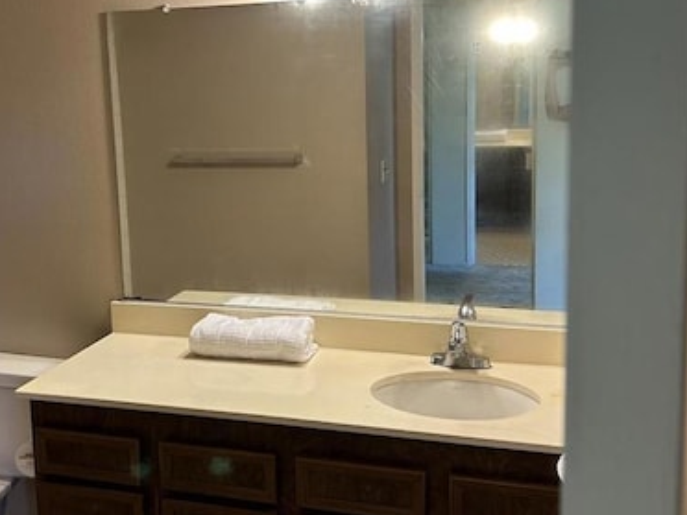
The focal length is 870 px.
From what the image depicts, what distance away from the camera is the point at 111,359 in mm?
2397

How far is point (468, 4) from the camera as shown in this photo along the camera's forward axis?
2234mm

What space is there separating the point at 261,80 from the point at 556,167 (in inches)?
32.7

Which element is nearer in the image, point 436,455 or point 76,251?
point 436,455

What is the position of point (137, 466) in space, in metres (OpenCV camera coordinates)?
(-0.51, 0.52, 2.13)

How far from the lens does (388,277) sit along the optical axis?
2461mm

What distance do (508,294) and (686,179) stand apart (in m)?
1.90

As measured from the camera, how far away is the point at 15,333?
2.77 m

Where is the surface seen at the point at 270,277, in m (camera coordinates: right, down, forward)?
(-0.21, 0.06, 2.54)

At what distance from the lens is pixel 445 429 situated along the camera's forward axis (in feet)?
6.29

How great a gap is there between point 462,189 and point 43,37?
1.32 metres

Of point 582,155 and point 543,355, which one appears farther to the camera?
point 543,355

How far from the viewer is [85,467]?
2172 mm

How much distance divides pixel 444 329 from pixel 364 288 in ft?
0.81

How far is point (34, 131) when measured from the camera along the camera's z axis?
8.48 feet

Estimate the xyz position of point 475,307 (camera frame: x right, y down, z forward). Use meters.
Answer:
(0.35, 0.13, 2.39)

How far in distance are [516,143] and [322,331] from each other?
746 millimetres

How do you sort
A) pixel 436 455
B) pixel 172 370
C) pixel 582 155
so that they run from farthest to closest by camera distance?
1. pixel 172 370
2. pixel 436 455
3. pixel 582 155

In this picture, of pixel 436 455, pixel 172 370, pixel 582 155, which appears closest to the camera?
pixel 582 155

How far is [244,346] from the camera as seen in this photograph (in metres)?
2.36

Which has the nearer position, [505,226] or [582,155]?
[582,155]

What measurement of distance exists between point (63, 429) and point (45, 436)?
6cm

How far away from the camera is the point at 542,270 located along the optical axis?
233cm
